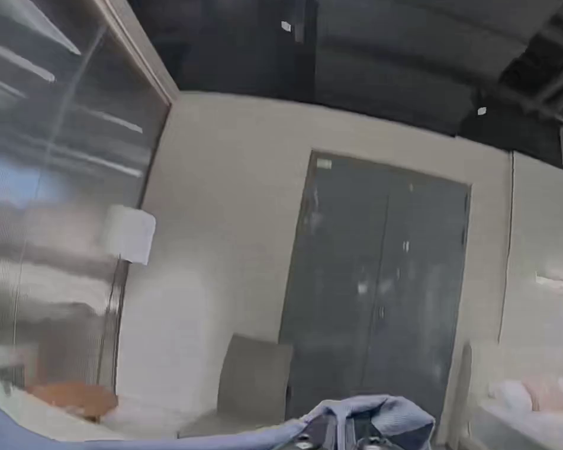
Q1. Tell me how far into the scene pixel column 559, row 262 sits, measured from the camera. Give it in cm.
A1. 243.0 centimeters.

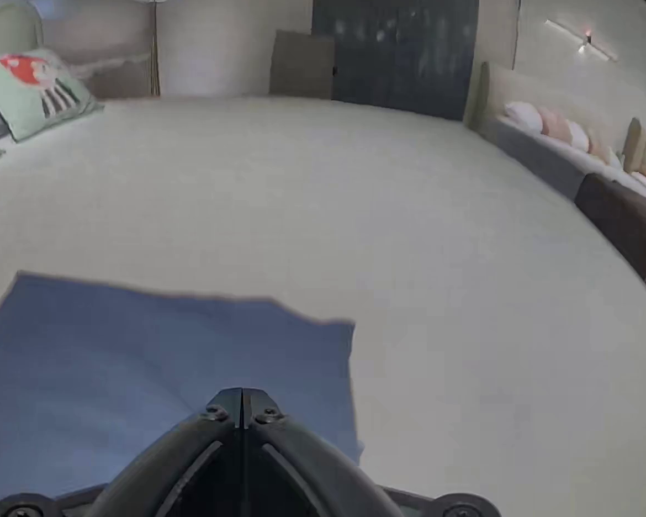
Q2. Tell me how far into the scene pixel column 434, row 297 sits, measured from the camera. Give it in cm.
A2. 26.9 centimeters.

